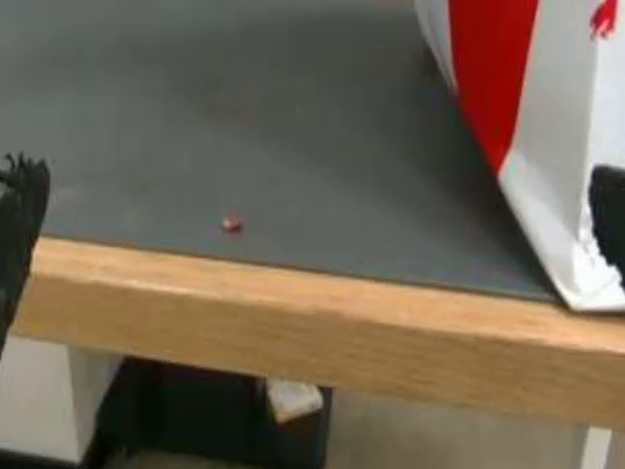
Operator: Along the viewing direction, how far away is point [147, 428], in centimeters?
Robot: 128 centimeters
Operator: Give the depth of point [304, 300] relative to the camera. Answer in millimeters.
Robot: 245 millimeters
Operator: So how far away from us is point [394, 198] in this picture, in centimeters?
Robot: 30 centimeters
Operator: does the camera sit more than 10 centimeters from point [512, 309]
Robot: Yes
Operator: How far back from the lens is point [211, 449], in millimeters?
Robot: 1258 millimeters
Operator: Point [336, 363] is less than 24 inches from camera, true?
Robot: Yes
